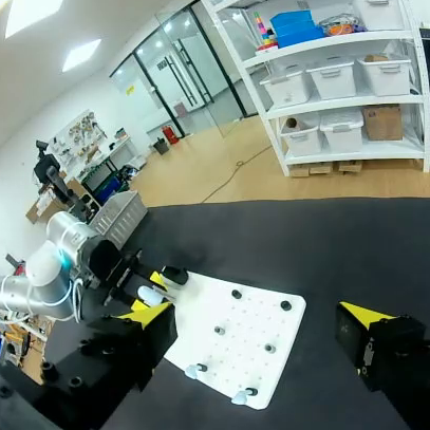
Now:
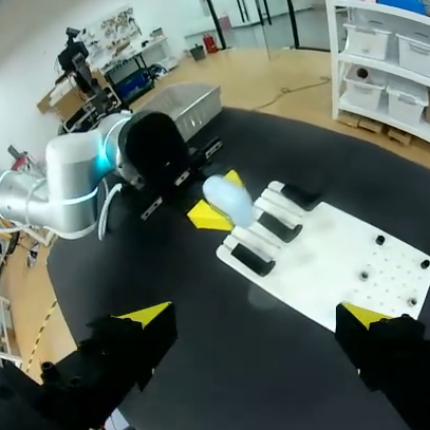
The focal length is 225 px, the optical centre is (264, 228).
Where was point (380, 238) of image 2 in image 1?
[237, 292]
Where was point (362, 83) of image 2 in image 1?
[297, 132]
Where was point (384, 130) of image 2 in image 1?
[334, 168]
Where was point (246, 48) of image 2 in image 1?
[202, 130]
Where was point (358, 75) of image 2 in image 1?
[289, 126]
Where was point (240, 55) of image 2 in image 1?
[198, 139]
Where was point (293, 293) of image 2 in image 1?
[172, 351]
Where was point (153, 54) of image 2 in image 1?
[122, 155]
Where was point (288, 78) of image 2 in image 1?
[241, 150]
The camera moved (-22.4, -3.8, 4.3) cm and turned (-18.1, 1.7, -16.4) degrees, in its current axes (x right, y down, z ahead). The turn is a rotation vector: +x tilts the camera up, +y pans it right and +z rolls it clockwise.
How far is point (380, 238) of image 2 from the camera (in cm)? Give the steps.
In image 1: (237, 292)
Lens distortion: too large to triangulate
Depth by eye ≈ 28.6 cm
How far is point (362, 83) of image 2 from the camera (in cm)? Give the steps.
In image 1: (297, 132)
Lens distortion: too large to triangulate
Depth by eye ≈ 115.6 cm
